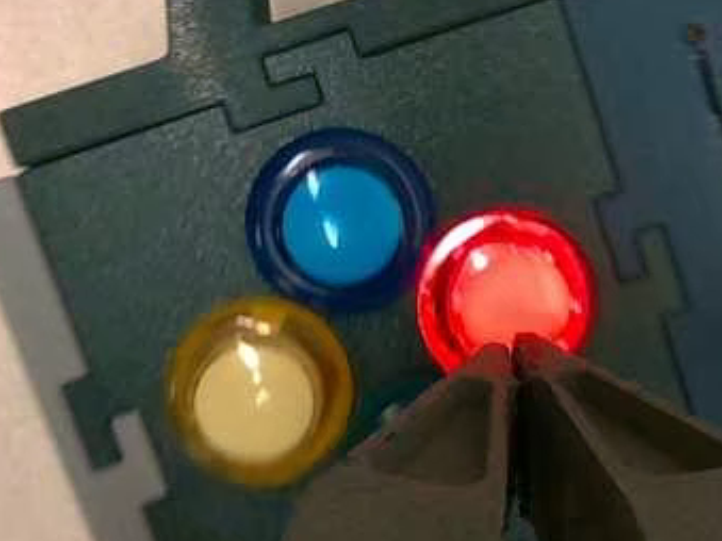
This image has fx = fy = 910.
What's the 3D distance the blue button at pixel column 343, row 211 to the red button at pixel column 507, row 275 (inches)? about 1.2 in
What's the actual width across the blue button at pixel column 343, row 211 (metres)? about 0.021 m
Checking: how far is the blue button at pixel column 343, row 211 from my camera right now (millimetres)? about 154 mm
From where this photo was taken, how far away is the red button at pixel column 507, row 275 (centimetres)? about 15.9 cm
